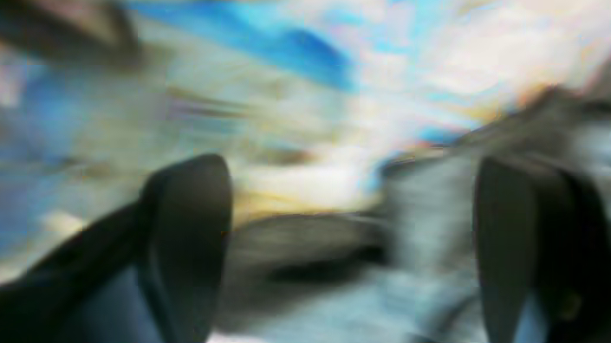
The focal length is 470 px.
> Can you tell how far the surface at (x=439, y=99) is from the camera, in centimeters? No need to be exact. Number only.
19
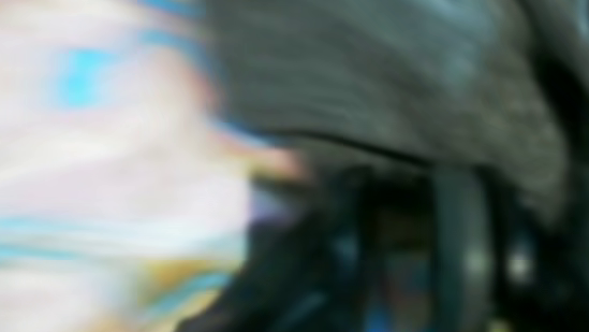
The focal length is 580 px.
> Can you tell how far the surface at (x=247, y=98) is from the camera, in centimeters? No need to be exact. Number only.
15
